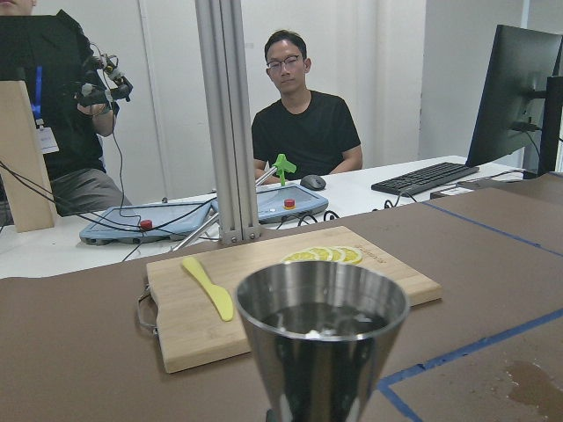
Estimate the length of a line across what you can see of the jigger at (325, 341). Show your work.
True size ~ 3.7 cm
Endpoints: (249, 341), (395, 341)
Apparent size = 395 - 249 = 146 px
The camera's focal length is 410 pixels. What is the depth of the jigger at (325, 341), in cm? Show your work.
Distance = focal length * true size / apparent size = 410 * 3.7 / 146 = 10.4 cm
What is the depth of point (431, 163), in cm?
163.9
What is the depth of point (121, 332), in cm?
46.5
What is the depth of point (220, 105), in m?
0.613
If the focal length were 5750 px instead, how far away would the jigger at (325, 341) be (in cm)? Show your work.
Distance = focal length * true size / apparent size = 5750 * 3.7 / 146 = 145.7 cm
